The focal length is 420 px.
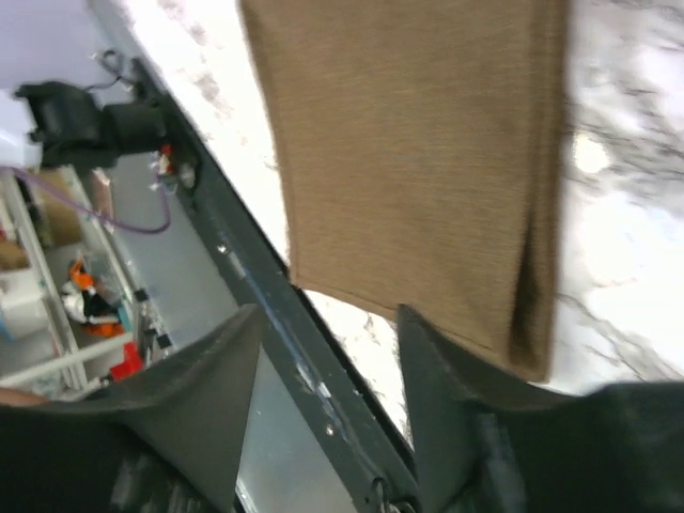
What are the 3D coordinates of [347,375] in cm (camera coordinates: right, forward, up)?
(0.3, 38.2, -10.6)

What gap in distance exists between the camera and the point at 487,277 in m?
0.23

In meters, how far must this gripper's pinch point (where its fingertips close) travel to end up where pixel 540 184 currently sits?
0.12

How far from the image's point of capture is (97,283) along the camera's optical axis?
81.20 inches

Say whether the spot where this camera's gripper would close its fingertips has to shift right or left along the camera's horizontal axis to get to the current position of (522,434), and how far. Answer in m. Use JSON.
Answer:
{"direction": "right", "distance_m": 0.026}

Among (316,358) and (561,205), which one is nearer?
(561,205)

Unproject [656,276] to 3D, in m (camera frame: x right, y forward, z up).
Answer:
(0.129, 0.172, -0.007)

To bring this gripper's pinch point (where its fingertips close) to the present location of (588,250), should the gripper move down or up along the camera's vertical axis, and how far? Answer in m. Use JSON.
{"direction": "up", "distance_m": 0.023}

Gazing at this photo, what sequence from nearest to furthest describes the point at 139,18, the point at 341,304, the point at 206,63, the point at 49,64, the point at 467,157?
the point at 467,157
the point at 341,304
the point at 206,63
the point at 139,18
the point at 49,64

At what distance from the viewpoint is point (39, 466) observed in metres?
0.05

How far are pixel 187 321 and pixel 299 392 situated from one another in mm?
340

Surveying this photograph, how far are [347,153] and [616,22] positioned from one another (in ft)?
0.55

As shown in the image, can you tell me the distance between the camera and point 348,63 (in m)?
0.27

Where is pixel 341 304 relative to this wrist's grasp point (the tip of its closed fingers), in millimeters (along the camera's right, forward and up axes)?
(3, 204, -18)

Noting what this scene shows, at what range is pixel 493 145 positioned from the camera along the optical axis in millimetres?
207

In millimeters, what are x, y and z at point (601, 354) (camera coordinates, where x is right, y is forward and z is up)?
(123, 199, -46)

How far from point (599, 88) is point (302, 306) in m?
0.30

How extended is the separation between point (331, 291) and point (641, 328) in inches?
8.62

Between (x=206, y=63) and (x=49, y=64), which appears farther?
(x=49, y=64)

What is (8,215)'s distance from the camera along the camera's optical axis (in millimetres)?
2172

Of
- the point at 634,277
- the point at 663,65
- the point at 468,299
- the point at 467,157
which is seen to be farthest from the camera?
the point at 468,299

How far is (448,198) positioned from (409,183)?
1.14 inches

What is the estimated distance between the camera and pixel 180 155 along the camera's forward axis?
0.52m

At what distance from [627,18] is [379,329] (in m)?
0.24

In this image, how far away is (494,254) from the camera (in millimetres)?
225

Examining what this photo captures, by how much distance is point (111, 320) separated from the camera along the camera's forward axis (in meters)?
2.12

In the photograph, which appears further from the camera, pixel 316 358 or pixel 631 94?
pixel 316 358
